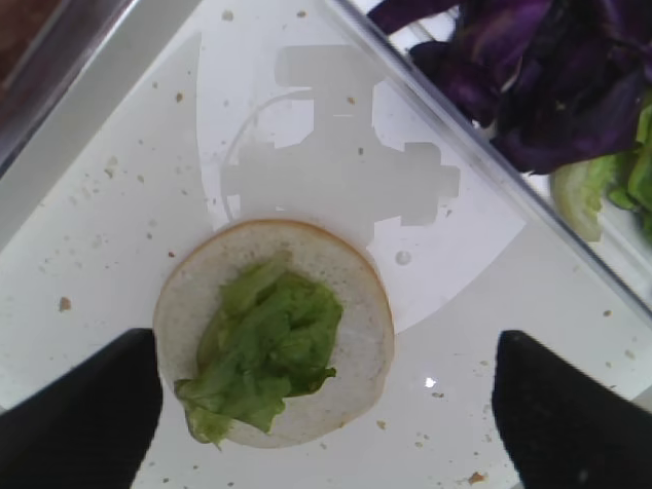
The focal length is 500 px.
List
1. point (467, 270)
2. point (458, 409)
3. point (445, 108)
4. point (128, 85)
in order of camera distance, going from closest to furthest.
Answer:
point (445, 108) → point (128, 85) → point (467, 270) → point (458, 409)

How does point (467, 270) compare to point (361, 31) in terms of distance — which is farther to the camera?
point (467, 270)

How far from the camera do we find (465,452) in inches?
9.08

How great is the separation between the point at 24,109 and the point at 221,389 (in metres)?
0.113

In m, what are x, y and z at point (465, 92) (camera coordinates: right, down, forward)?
(0.040, -0.044, 0.144)

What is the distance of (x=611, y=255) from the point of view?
197 millimetres

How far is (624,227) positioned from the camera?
191 millimetres

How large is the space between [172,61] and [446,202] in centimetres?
11.4

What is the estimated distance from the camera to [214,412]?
18.1 centimetres

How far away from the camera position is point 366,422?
8.93 inches

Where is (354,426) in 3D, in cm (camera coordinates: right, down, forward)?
(1.3, 8.1, 22.8)

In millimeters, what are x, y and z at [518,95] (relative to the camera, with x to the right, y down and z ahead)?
(63, -49, 164)

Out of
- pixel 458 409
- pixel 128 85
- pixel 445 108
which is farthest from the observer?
pixel 458 409

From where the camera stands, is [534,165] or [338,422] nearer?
[534,165]

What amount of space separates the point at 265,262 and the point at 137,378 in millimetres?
87

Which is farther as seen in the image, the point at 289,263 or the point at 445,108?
the point at 289,263

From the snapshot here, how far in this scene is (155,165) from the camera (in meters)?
0.191

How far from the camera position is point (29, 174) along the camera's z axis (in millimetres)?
180

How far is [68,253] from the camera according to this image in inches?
8.01

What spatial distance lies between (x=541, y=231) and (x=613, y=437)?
13.1 centimetres

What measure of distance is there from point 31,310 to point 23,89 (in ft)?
0.320

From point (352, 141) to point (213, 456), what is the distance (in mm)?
157

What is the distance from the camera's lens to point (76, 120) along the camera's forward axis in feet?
0.578
